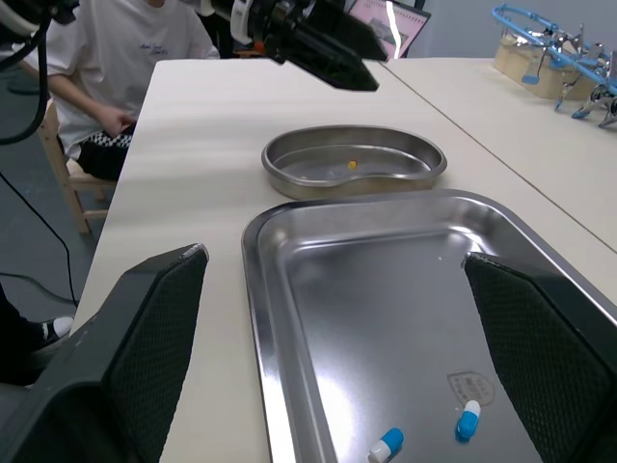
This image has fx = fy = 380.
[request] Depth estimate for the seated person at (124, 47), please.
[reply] 932 millimeters
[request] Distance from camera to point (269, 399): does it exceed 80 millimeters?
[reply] Yes
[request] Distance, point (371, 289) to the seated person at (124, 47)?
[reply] 983 millimeters
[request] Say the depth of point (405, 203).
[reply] 302 millimeters
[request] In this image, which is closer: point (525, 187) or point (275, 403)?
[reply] Point (275, 403)
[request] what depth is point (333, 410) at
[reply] 191 millimeters
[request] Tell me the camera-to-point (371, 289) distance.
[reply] 256 millimeters
